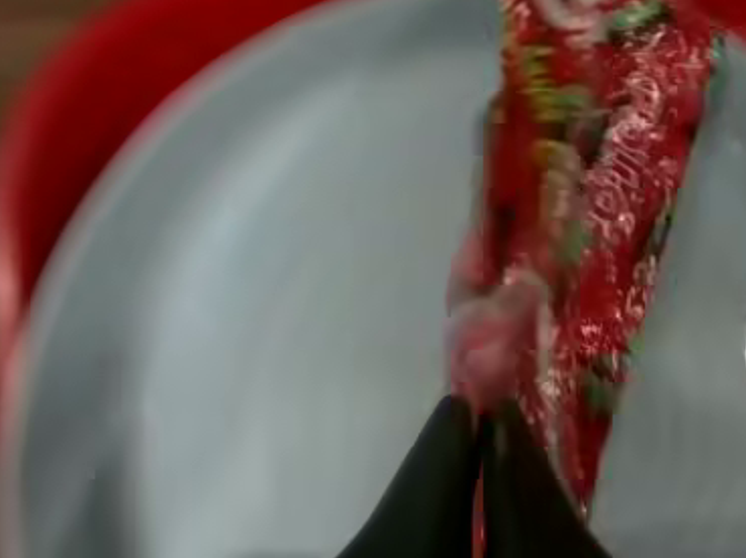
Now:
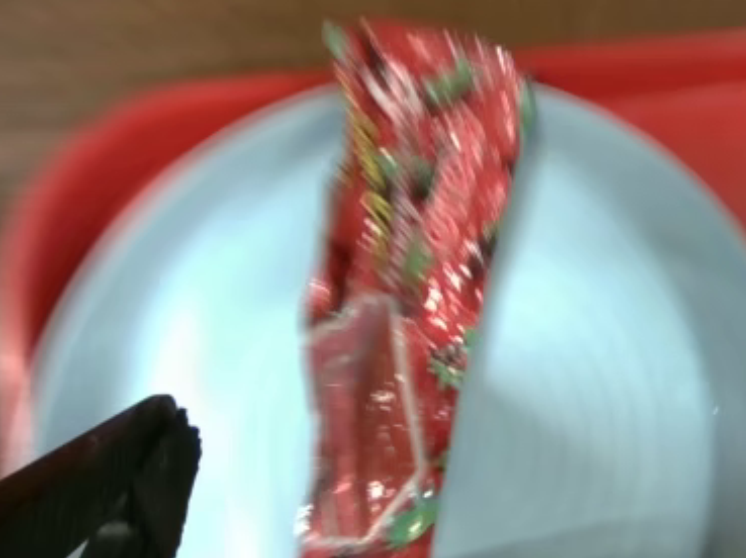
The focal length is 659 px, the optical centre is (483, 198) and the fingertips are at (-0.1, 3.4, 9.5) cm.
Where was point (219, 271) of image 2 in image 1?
[260, 195]
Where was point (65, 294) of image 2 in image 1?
[76, 215]
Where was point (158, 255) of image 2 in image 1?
[192, 171]
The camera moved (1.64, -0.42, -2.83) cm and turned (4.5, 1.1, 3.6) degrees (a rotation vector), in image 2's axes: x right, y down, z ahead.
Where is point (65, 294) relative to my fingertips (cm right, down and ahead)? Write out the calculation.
Same point in image 1: (76, 215)
Lens distortion: small
With the camera's turn undone = (76, 215) rotated by (-4.5, -1.1, -3.6) degrees = (59, 294)
Shift in x = 59 - 65 = -6 px, too small to triangulate
Depth by eye ≈ 15.5 cm
Right of the camera ≈ -10.0 cm
Down from the camera ≈ 2.3 cm
Offset = (right, down, depth) - fingertips = (-10.0, 2.3, 15.5) - (-0.1, 3.4, 9.5) = (-9.9, -1.1, 6.0) cm
Between the fingers? no
